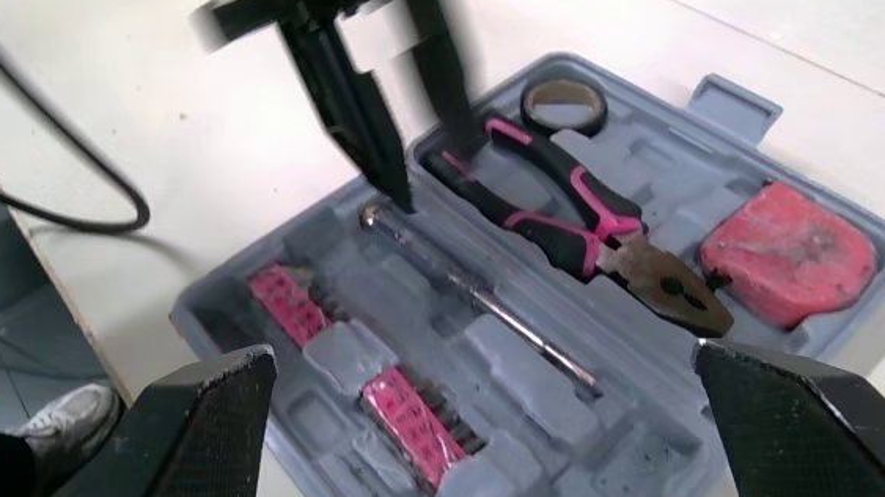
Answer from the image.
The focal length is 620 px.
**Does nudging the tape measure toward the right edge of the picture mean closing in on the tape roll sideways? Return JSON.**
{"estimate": "no"}

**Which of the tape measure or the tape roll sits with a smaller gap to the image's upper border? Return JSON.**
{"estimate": "the tape roll"}

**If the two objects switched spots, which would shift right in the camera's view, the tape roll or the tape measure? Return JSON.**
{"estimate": "the tape roll"}

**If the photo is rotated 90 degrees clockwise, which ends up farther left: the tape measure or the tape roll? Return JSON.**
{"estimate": "the tape measure"}

